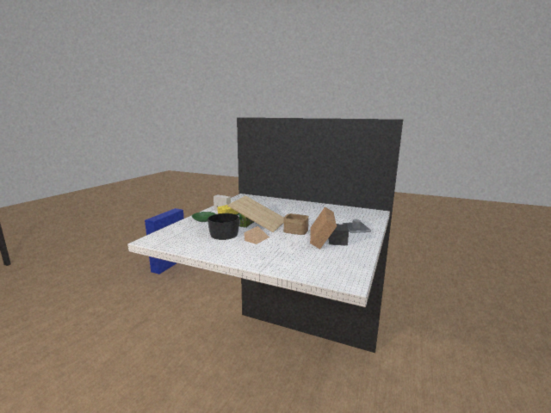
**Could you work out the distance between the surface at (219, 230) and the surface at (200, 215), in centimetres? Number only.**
28.1

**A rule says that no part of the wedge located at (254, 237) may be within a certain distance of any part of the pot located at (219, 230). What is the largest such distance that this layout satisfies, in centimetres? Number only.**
4.2

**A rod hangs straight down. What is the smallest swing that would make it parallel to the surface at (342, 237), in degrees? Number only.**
0

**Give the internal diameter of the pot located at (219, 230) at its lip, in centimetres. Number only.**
10.7

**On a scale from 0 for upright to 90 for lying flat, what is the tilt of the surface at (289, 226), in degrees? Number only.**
0

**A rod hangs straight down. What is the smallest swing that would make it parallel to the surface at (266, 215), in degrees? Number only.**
67

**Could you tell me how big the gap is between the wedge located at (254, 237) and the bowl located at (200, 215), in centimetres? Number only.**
22.8

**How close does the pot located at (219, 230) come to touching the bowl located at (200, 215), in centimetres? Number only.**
9.1

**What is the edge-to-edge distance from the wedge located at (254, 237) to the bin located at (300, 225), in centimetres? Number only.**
7.3

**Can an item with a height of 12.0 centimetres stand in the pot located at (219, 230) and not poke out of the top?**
no

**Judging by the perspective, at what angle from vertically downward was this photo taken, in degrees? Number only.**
74

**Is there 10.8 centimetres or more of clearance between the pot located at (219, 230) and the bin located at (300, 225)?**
yes

